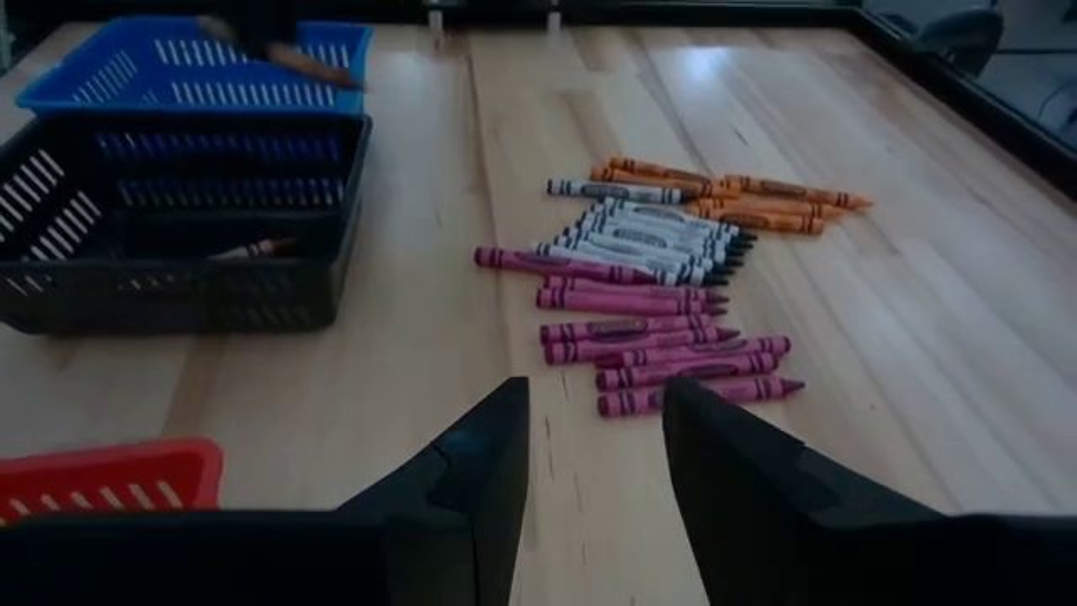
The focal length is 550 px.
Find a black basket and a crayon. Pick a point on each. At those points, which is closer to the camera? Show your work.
Black basket: pixel (140, 192), depth ~ 28.1 cm
Crayon: pixel (749, 362), depth ~ 23.8 cm
Compare the depths: 23.8 < 28.1
Closer to the camera: crayon
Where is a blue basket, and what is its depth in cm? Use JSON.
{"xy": [147, 66], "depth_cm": 33.3}
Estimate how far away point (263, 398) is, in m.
0.219
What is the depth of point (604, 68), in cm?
45.7
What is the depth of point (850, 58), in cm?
51.0
